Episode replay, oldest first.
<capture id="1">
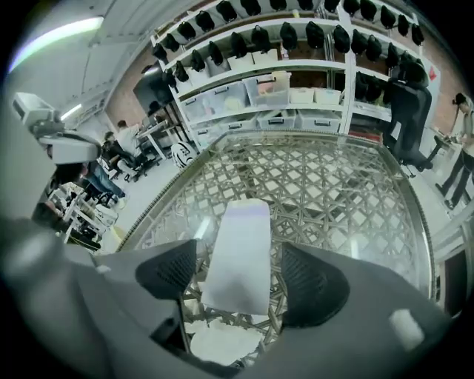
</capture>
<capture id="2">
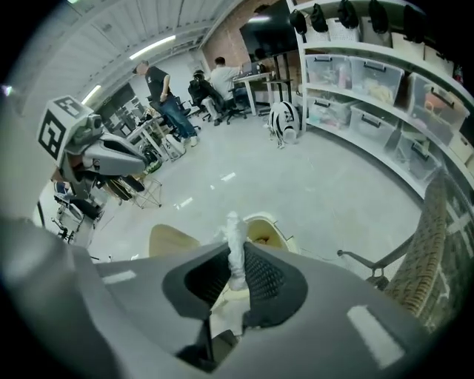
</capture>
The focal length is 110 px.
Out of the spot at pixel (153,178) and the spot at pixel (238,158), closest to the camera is the spot at pixel (238,158).
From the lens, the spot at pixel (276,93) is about 175.0cm away.
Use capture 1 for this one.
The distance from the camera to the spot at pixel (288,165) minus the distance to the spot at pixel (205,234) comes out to 7.3cm.
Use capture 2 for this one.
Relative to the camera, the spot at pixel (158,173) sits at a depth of 165.2cm.
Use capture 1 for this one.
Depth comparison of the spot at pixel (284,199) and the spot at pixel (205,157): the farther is the spot at pixel (205,157).
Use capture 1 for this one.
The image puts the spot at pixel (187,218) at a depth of 21.2cm.
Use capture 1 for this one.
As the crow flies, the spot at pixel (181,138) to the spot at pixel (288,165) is 255.0cm.
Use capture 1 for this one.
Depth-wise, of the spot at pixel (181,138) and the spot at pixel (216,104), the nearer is the spot at pixel (216,104).
